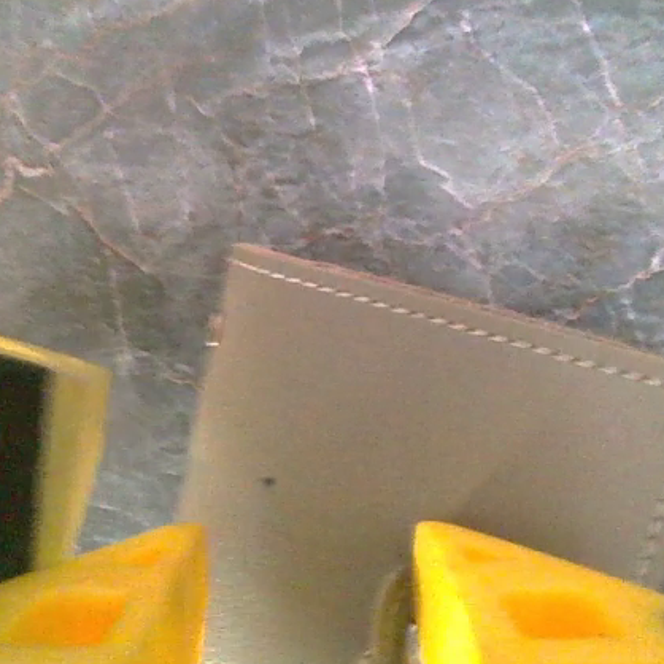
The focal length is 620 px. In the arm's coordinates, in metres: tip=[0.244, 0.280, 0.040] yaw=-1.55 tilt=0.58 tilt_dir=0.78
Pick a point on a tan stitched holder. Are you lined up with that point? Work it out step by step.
Tan stitched holder: pixel (372, 405)
Where the gripper would land: (332, 531)
Gap right in the picture ≈ 0.006 m
Gap up in the picture ≈ 0.021 m
Picture right, in the arm's axes = (cos(yaw), sin(yaw)) = (cos(-1.55), sin(-1.55)) = (0.021, -1.000)
Picture up, in the arm's axes = (-sin(yaw), cos(yaw)) = (1.000, 0.021)
Move = gap right × picture right + gap up × picture up = 0.006 × (0.021, -1.000) + 0.021 × (1.000, 0.021) = (0.021, -0.006) m
New position = tip + move = (0.244, 0.280) + (0.021, -0.006) = (0.265, 0.274) m
Length of the move = √(0.021² + (-0.006)²) = 0.022 m
Lined up (within 0.02 m)? 0.022 ≥ 0.02, so no
